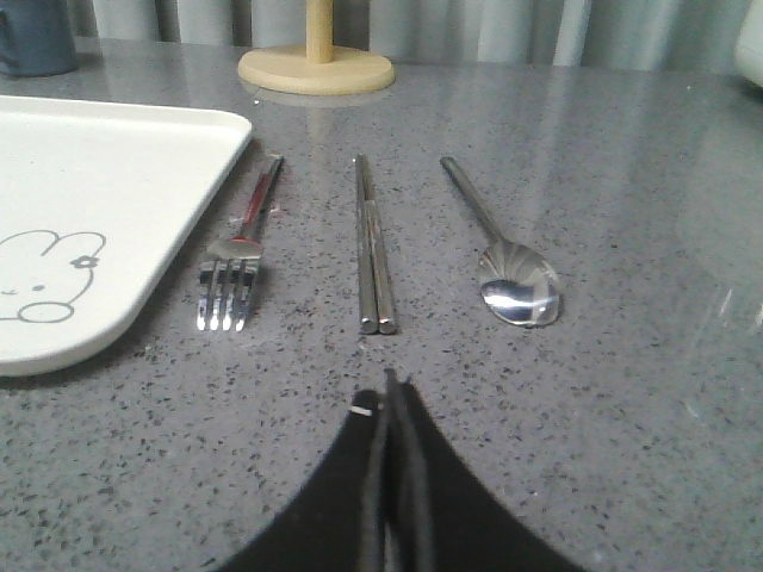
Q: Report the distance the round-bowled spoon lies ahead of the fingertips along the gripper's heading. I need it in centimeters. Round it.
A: 15
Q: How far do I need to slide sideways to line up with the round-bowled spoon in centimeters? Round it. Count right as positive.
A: 6
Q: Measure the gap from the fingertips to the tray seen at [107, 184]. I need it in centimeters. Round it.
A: 28
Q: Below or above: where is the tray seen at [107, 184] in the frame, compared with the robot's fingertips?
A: above
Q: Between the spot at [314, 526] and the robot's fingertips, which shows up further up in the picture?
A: the robot's fingertips
